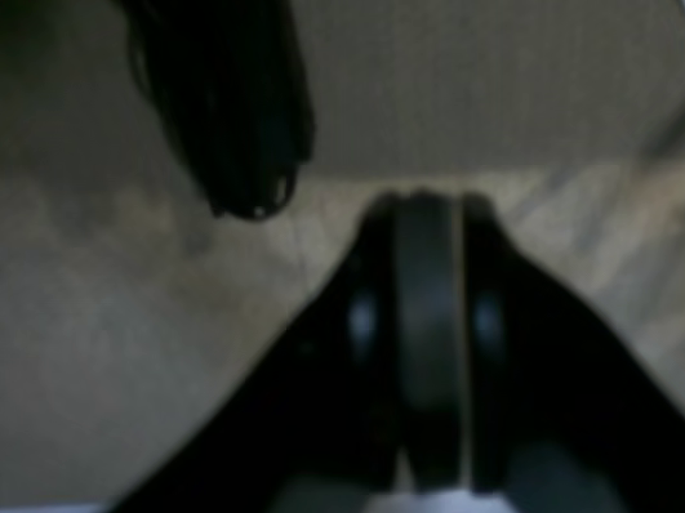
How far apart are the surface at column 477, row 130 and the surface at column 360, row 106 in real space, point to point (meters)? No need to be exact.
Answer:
0.11
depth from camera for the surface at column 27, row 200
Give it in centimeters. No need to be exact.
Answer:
72
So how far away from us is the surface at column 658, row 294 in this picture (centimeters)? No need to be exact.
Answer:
77
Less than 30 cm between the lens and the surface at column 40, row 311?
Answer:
no
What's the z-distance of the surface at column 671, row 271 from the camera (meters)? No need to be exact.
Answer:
0.74
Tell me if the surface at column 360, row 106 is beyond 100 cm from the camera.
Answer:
no
